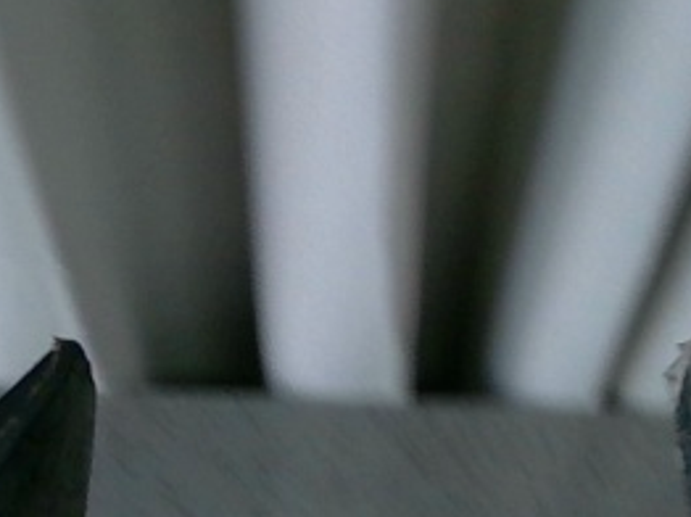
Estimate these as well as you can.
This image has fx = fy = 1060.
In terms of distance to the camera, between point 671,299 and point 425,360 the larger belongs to point 425,360.
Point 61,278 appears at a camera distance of 16.3 inches.
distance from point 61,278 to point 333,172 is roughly 5.2 inches
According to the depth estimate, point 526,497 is 16.6 inches from the camera.
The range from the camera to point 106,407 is 17.3 inches.
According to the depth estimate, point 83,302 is 16.9 inches from the camera.
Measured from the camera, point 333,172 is 13.9 inches away.
